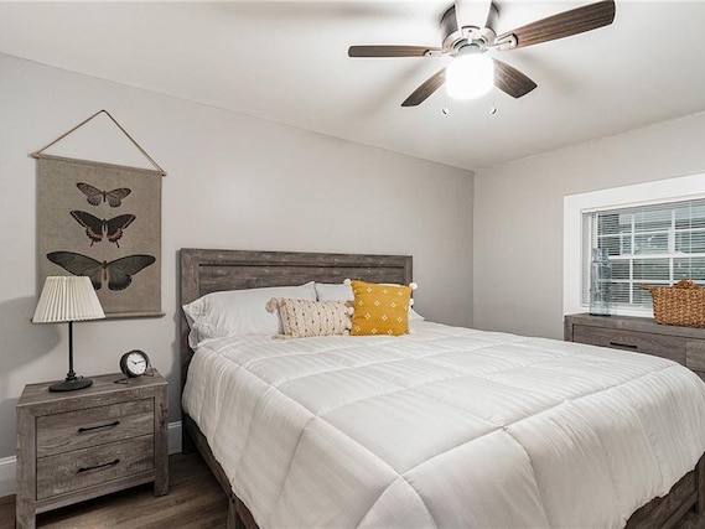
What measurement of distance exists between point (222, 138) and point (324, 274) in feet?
4.31

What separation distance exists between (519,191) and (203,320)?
3329 mm

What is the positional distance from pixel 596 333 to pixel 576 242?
3.06 feet

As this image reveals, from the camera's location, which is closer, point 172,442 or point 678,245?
point 172,442

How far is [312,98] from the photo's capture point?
106 inches

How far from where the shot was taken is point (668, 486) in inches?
56.5

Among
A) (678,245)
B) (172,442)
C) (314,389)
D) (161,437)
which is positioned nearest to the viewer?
(314,389)

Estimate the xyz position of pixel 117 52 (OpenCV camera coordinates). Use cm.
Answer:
(-129, -116, 215)

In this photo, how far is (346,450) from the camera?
1.03 meters

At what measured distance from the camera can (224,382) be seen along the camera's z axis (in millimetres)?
1889

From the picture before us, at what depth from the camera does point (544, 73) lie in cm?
236

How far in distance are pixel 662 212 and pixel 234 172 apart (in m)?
3.50

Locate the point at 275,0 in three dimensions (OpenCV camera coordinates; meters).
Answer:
(-0.34, -1.17, 1.73)

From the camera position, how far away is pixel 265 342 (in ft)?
7.54

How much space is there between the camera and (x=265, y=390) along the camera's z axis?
1.53 metres

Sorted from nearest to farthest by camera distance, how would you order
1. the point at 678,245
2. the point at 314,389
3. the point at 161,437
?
the point at 314,389 → the point at 161,437 → the point at 678,245

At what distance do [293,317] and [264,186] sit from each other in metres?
1.14

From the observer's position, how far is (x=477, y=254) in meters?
4.53

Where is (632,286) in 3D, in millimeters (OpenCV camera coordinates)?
(2491, 198, 3471)

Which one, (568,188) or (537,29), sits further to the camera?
(568,188)

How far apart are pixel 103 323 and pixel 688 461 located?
3.03 metres

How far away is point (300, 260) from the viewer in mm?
3168

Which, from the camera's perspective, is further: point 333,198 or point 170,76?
point 333,198
